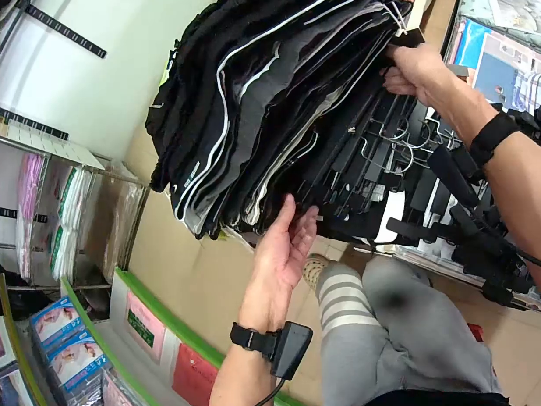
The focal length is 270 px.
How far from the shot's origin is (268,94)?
25.4 centimetres

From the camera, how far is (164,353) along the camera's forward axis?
112.2 cm

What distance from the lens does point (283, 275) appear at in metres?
0.345

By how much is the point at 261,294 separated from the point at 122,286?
137.5cm

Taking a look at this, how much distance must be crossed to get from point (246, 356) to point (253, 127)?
256mm

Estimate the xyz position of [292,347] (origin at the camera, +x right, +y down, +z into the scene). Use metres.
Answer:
(0.017, 0.162, 0.272)

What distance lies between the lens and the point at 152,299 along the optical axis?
1.277 meters

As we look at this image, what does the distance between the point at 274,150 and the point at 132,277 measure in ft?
4.728

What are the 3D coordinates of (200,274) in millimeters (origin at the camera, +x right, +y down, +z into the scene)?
(-342, 328, 1216)

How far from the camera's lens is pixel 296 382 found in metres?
0.947

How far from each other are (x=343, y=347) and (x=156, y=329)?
105.9 centimetres

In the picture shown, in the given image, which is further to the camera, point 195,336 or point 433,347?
point 195,336

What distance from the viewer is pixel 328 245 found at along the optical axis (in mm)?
1080

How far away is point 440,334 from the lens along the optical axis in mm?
394

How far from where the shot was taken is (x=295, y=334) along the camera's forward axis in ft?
0.927

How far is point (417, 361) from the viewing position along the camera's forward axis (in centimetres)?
38.7

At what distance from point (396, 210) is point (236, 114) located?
0.298 metres

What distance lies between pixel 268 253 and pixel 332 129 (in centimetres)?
20.0

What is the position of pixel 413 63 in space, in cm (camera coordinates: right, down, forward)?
(16.0, -16.8, 25.5)
